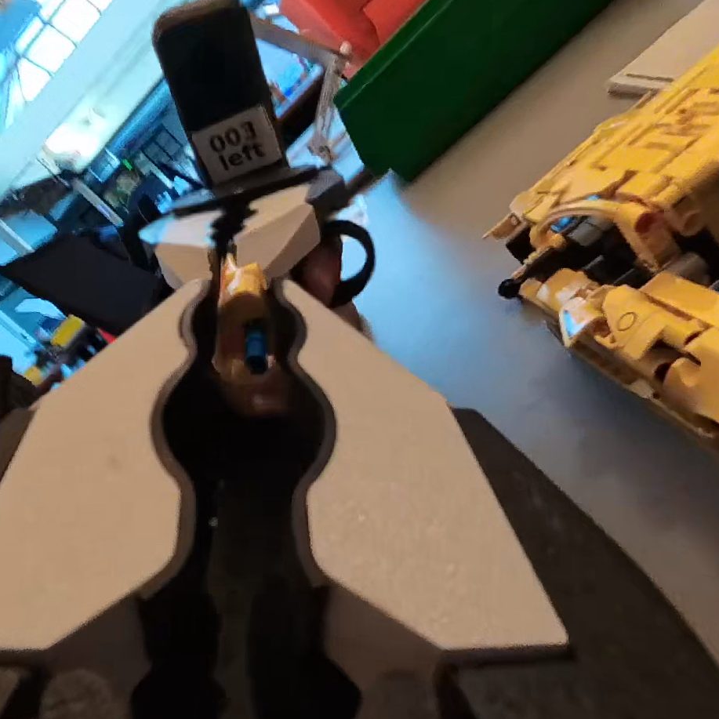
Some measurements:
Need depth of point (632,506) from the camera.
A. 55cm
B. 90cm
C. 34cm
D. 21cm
D. 21cm

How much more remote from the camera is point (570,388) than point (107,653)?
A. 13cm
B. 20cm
B. 20cm

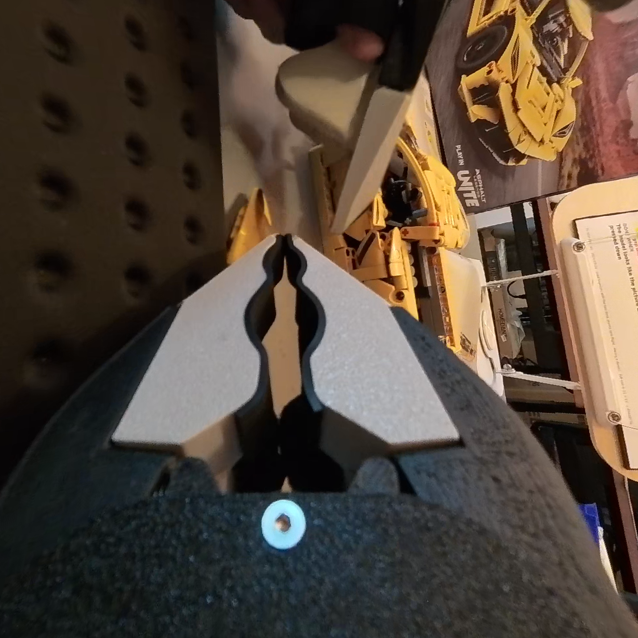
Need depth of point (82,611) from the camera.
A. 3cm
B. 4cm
B. 4cm

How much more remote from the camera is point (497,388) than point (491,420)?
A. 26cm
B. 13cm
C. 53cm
C. 53cm

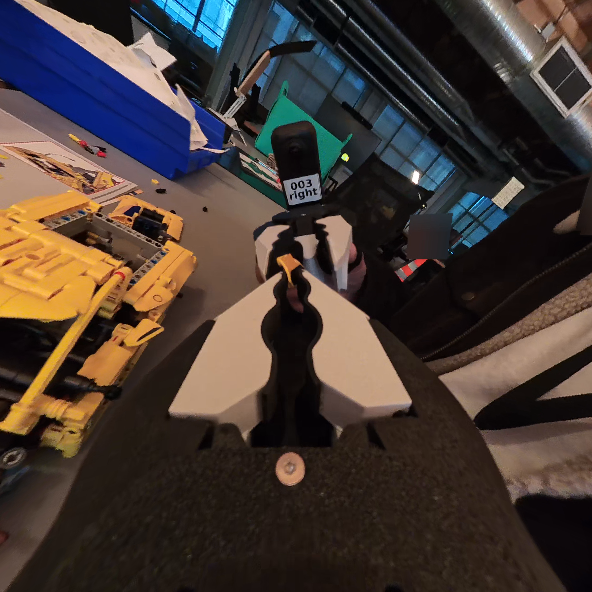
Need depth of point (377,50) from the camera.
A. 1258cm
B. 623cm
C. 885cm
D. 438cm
D. 438cm

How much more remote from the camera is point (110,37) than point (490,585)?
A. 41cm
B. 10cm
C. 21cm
A. 41cm

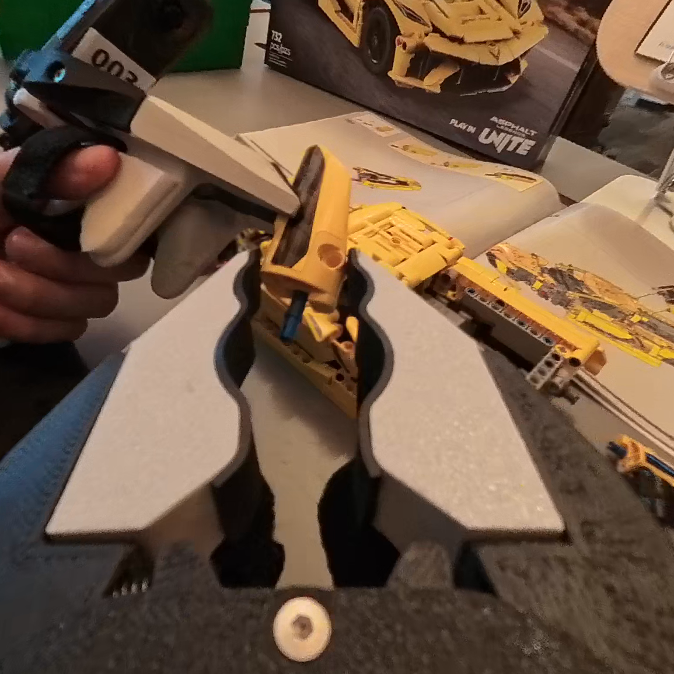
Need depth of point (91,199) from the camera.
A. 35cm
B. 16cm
B. 16cm

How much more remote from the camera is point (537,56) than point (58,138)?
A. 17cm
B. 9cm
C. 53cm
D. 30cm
D. 30cm

